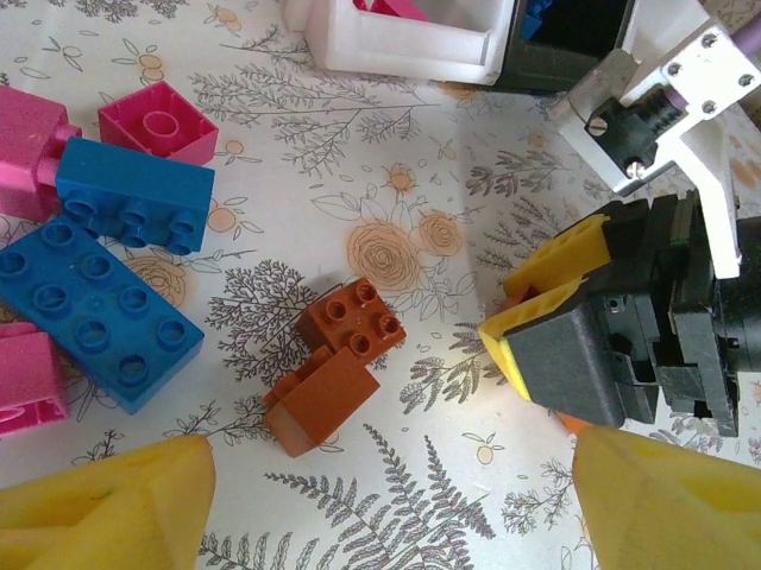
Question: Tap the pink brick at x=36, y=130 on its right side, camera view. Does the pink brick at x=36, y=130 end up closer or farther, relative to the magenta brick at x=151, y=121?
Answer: farther

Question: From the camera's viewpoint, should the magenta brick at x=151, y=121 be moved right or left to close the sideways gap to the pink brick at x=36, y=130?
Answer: left

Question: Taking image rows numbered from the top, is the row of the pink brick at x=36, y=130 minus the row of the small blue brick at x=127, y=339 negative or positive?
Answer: negative

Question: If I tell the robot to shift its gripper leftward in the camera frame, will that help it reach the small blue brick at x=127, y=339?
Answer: yes

